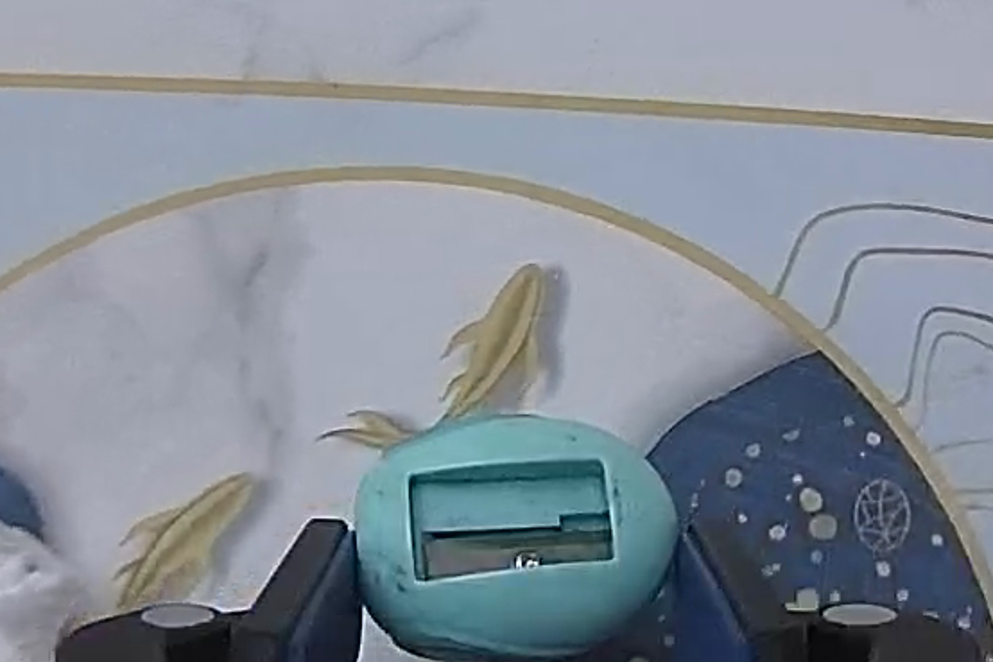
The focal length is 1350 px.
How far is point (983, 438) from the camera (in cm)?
23.2
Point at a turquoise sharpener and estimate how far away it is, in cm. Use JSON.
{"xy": [513, 539], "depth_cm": 14.0}
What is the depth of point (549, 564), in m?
0.139
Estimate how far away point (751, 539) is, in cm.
22.7
